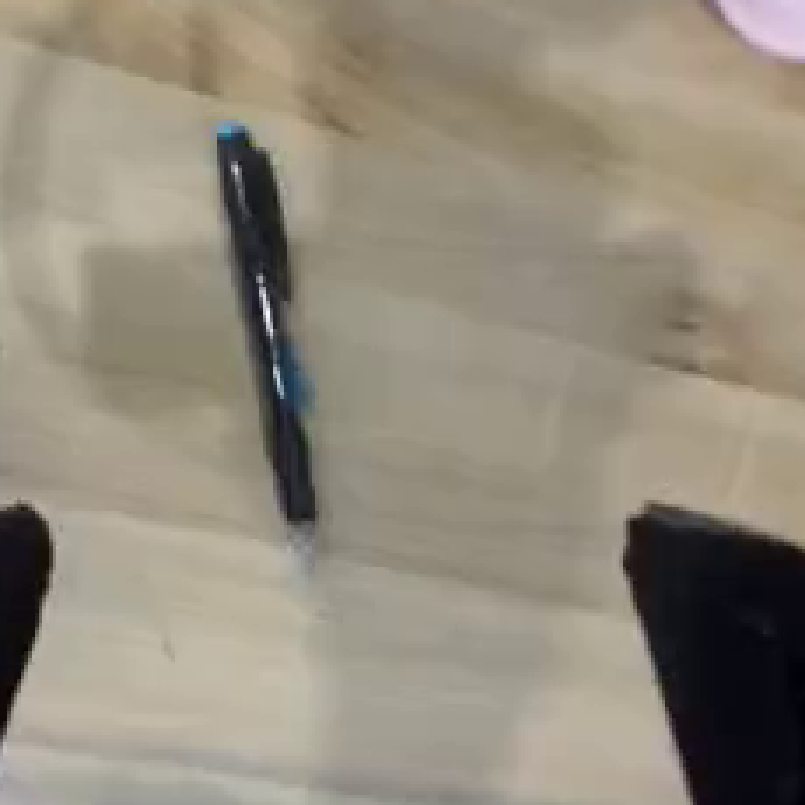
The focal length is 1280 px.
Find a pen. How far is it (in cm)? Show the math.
Position in the image: (267, 369)
Edge pixels: (237, 125), (309, 535)
Apparent size = √((309 − 237)² + (535 − 125)²) = 416 px
True size ≈ 13.2 cm
Depth = focal length × true size / apparent size = 1280 × 13.2 / 416 = 40.6 cm
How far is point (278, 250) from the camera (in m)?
0.40
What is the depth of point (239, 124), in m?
0.39
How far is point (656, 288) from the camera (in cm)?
42.2
